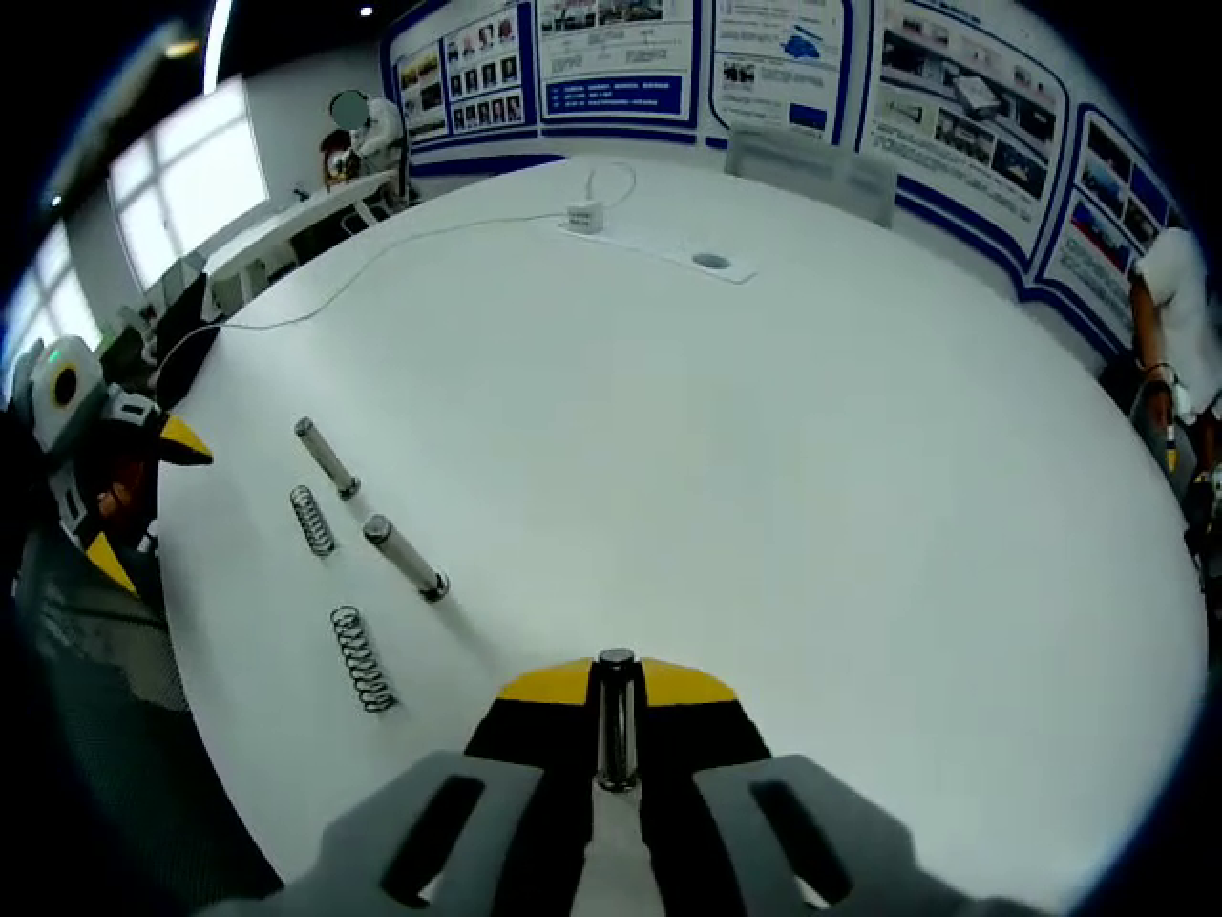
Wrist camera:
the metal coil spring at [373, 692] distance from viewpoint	0.137 meters
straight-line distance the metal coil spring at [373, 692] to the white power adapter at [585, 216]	0.494 meters
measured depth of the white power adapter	0.412 meters
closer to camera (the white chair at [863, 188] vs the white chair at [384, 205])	The white chair at [863, 188]
